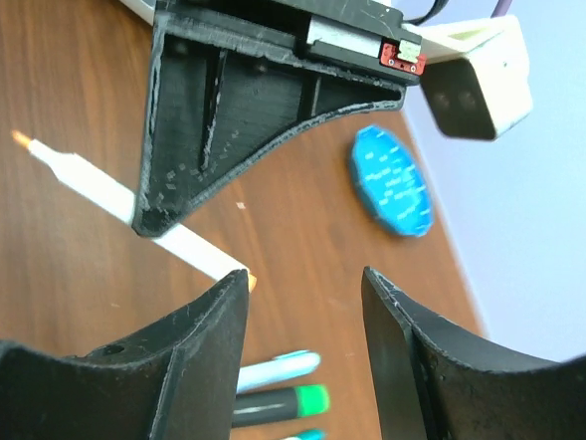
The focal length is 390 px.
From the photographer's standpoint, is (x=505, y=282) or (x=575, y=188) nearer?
(x=575, y=188)

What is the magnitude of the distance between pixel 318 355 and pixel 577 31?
63.8 cm

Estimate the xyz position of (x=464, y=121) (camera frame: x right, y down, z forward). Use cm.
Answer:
(8.3, -4.7, 18.6)

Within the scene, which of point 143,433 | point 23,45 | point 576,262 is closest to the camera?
point 143,433

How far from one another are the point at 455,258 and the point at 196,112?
26.09 inches

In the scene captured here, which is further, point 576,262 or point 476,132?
point 576,262

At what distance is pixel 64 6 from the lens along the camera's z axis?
1.244ft

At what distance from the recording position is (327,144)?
0.582 metres

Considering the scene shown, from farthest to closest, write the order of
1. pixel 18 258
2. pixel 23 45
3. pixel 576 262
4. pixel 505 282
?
pixel 505 282 → pixel 576 262 → pixel 23 45 → pixel 18 258

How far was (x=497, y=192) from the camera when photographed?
0.678 meters

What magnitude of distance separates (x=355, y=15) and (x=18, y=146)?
0.282m

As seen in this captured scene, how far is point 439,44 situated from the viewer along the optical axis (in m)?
0.156

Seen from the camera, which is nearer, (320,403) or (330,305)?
(320,403)

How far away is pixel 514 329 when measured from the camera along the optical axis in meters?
0.646

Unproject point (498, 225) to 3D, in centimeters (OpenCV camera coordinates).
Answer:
(36.4, 1.0, 67.4)

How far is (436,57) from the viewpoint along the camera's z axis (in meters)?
0.166

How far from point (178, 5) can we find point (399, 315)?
120 mm

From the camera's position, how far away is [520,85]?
0.563 ft

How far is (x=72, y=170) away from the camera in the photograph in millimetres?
154

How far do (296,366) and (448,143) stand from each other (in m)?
0.566

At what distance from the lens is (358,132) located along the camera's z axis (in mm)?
606

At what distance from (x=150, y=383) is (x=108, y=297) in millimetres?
270

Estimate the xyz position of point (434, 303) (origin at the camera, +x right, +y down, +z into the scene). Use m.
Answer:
(0.222, 0.130, 0.602)
